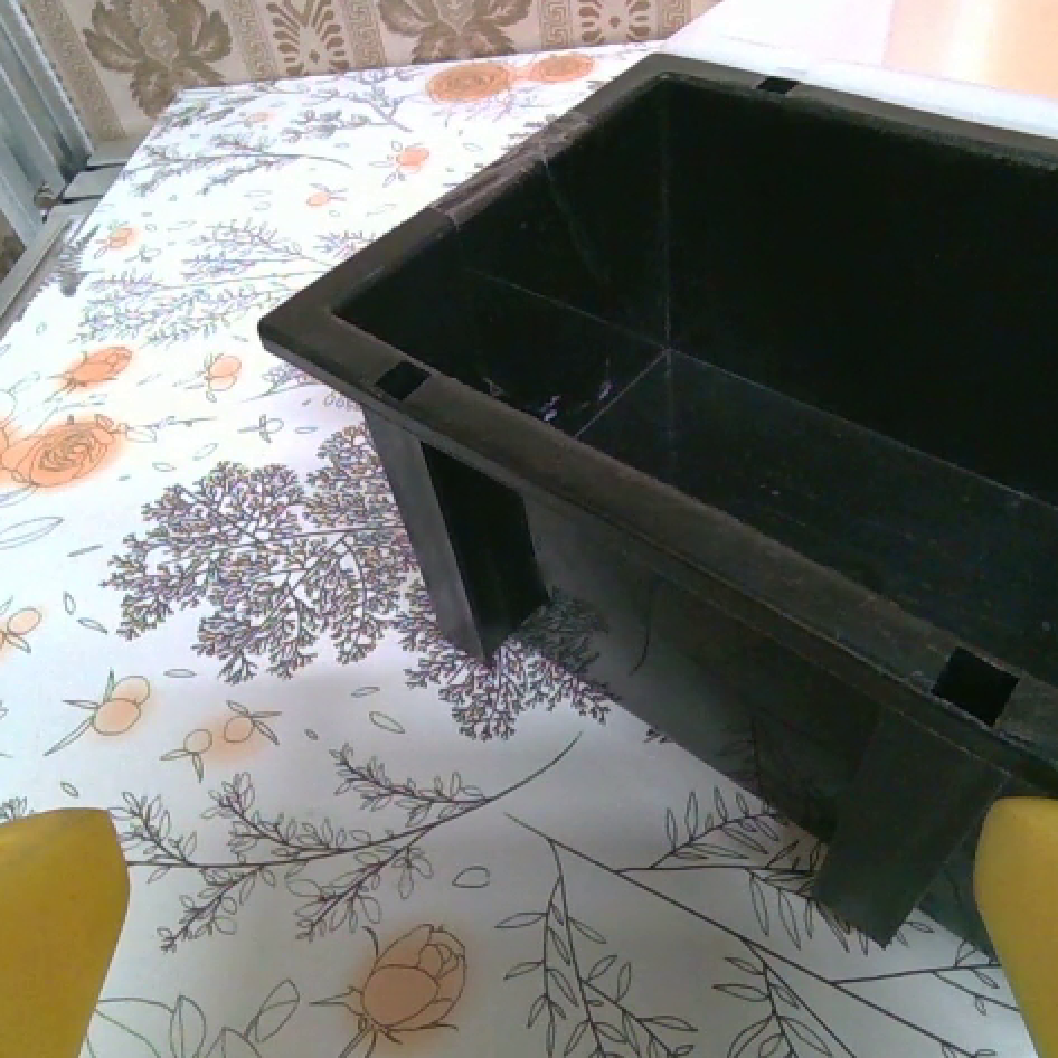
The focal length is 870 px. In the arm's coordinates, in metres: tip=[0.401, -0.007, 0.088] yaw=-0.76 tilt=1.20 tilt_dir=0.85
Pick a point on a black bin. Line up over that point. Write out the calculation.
Black bin: pixel (844, 390)
Spot straight below the gripper: (600, 1014)
Error right in the picture ≈ 0.070 m
Error up in the picture ≈ 0.133 m
Picture right, in the arm's axes = (cos(yaw), sin(yaw)) = (cos(-0.76), sin(-0.76)) = (0.725, -0.689)
Picture up, in the arm's axes = (-sin(yaw), cos(yaw)) = (0.689, 0.725)
Move = error right × picture right + error up × picture up = 0.070 × (0.725, -0.689) + 0.133 × (0.689, 0.725) = (0.142, 0.048) m
Goal = tip + move = (0.401, -0.007) + (0.142, 0.048) = (0.543, 0.041) m
Distance to move = √(0.142² + 0.048²) = 0.150 m
Lined up before moving (within 0.02 m)? 0.150 ≥ 0.02, so no
